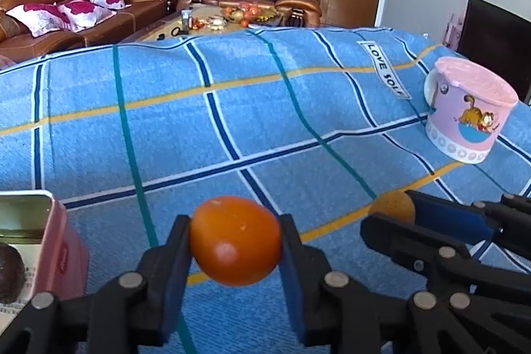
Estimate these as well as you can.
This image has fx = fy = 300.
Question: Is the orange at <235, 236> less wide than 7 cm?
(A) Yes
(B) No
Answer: A

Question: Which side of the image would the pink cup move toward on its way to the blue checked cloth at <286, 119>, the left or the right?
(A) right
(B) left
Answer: B

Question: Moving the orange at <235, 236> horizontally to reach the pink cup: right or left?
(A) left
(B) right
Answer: B

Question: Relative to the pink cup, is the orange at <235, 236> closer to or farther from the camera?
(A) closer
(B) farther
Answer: A

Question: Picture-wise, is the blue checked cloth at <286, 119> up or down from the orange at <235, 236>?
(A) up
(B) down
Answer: A

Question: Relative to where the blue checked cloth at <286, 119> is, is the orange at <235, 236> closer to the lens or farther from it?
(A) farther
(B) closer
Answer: B

